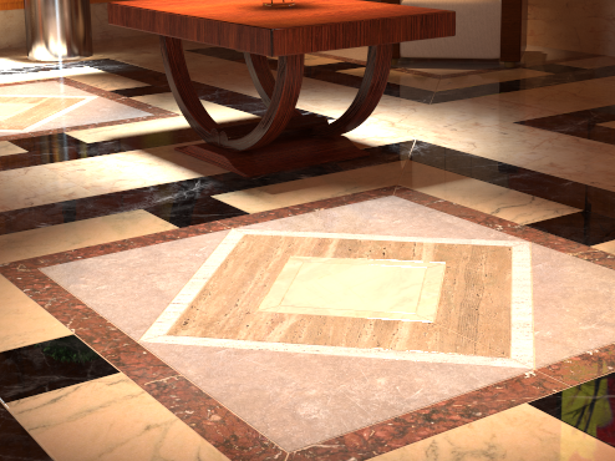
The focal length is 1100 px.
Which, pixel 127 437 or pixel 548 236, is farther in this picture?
pixel 548 236

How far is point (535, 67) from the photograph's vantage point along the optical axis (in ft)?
19.0

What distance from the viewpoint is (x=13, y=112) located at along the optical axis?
4841mm

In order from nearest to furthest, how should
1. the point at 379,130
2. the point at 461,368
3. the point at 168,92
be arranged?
1. the point at 461,368
2. the point at 379,130
3. the point at 168,92

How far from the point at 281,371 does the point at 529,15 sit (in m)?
4.83

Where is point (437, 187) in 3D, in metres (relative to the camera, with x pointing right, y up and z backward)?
(0.41, 0.14, -3.53)

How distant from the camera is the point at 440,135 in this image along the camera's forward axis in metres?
4.27

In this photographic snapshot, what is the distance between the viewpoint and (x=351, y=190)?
138 inches

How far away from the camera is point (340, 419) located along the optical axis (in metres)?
2.02

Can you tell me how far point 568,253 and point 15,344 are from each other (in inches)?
55.7

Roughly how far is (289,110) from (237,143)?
30 centimetres

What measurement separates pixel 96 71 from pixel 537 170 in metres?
3.00

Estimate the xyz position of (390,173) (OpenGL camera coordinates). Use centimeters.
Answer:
(28, 19, -371)

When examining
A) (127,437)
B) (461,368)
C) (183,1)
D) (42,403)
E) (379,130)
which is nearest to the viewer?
(127,437)

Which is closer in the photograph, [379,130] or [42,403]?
[42,403]

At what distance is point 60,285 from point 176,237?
1.48ft

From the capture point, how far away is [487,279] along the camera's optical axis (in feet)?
8.90

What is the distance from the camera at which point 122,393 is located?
2.13 metres

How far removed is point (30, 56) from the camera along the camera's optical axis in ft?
21.0

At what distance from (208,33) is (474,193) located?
0.99 m

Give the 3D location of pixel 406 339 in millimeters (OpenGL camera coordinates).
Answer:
(208, -228, -2369)

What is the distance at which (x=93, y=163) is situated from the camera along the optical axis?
390cm

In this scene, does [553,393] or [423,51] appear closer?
[553,393]
